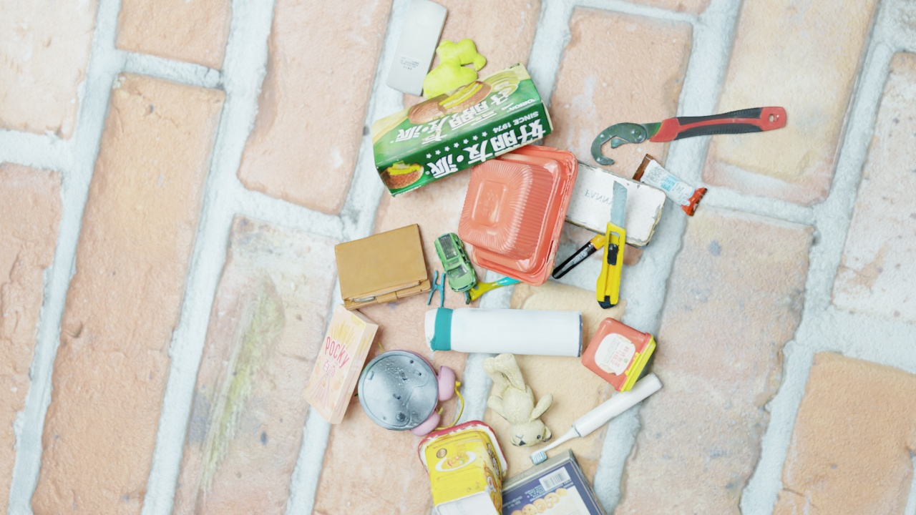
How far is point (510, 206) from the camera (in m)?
0.85
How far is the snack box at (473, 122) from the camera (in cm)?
90.9
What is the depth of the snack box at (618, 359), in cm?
92.9
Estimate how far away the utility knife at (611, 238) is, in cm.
89.2
